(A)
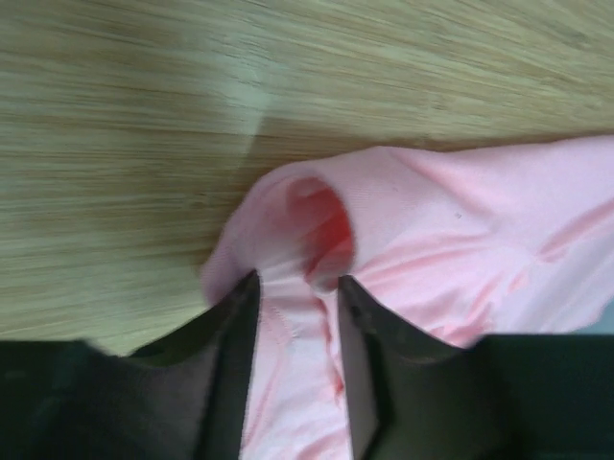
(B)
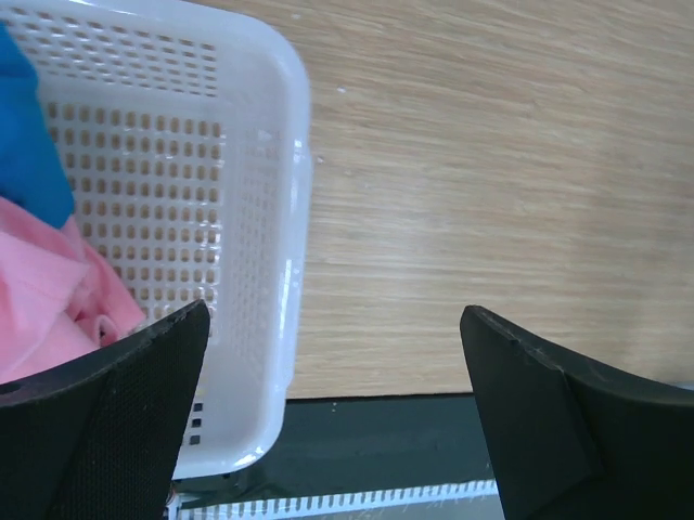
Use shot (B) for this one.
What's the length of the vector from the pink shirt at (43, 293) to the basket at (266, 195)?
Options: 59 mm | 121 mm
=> 121 mm
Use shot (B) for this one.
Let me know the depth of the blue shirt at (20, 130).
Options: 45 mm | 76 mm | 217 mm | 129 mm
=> 217 mm
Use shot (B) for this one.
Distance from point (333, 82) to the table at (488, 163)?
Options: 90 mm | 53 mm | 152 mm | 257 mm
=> 152 mm
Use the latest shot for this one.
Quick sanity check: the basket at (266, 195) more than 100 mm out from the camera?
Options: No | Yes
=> Yes
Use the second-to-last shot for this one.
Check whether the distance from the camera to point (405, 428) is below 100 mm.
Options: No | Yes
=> Yes
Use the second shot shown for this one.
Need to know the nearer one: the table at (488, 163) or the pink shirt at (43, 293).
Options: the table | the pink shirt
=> the pink shirt
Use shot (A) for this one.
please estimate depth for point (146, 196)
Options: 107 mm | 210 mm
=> 107 mm
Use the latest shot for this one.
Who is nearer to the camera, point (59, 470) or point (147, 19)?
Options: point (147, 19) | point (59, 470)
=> point (59, 470)
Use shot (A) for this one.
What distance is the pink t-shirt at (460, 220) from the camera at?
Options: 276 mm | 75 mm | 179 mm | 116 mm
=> 179 mm
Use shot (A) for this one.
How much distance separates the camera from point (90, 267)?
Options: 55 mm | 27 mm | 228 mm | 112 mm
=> 112 mm
